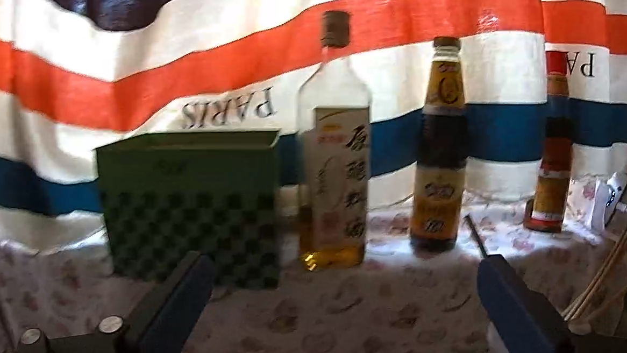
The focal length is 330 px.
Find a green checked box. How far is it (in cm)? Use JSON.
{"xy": [194, 210], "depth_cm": 25.8}
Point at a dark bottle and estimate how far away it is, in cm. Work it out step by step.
Pixel: (441, 156)
Edges: (418, 141), (468, 147)
Span in pixels = √((468 − 418)² + (147 − 141)²) = 50 px
Real span ≈ 5.7 cm
Depth = focal length × real span / span in pixels = 330 × 5.7 / 50 = 37.6 cm
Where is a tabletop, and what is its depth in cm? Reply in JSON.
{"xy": [322, 346], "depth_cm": 31.6}
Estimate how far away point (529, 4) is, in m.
0.286
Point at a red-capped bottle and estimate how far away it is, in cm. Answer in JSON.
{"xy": [553, 152], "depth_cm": 38.0}
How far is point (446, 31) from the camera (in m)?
0.347
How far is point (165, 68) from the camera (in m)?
0.308
